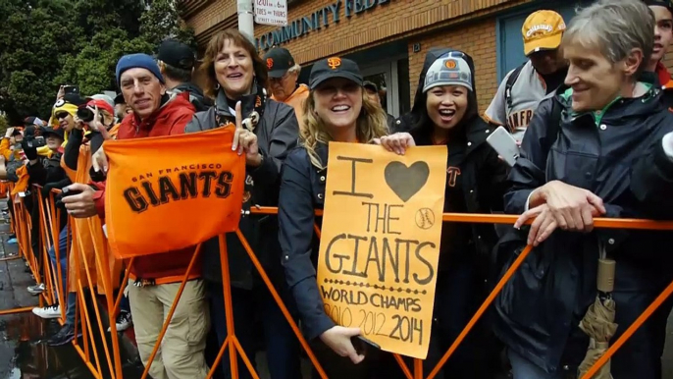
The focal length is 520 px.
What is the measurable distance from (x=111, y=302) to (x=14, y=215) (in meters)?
7.20

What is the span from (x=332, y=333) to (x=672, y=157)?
3.56 ft

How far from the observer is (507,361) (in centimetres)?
276

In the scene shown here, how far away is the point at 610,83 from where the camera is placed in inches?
56.7

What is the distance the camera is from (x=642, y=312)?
1.48 m

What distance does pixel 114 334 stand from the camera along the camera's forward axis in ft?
8.89

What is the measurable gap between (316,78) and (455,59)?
0.62 m

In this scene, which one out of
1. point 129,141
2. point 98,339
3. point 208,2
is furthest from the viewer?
point 208,2

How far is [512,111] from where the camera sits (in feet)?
9.41

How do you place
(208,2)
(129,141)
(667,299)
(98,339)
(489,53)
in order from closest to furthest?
(667,299), (129,141), (98,339), (489,53), (208,2)

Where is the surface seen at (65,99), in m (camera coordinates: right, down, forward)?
(-2.16, -0.71, 4.14)

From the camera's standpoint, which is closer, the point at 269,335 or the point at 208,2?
the point at 269,335

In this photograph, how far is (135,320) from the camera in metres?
2.61

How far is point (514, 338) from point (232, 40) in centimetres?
172

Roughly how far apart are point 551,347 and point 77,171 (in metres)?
3.22

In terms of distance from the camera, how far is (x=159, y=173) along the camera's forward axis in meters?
1.96

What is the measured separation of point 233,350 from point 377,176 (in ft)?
3.22

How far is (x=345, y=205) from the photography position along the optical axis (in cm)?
182

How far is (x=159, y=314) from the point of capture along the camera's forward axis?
8.43ft

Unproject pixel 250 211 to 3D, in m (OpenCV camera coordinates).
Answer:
(-0.34, 0.09, 2.09)

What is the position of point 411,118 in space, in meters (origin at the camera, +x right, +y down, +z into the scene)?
(0.35, -0.33, 2.42)

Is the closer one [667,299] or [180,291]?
[667,299]

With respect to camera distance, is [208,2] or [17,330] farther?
[208,2]
